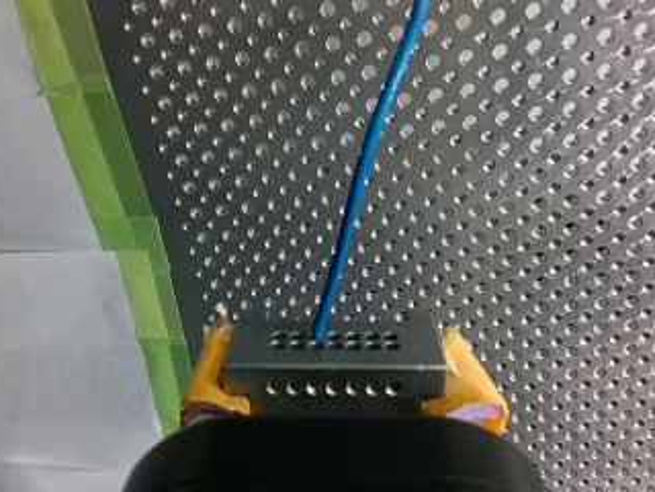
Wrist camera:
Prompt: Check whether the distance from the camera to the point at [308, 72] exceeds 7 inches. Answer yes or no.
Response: yes

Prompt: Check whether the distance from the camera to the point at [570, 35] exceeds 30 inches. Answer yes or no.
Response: no

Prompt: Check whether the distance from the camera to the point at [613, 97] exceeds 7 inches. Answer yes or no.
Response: yes

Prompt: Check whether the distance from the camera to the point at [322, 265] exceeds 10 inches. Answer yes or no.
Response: yes

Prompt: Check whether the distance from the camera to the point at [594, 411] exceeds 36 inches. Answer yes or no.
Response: no

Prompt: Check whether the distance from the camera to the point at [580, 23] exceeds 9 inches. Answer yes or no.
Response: yes

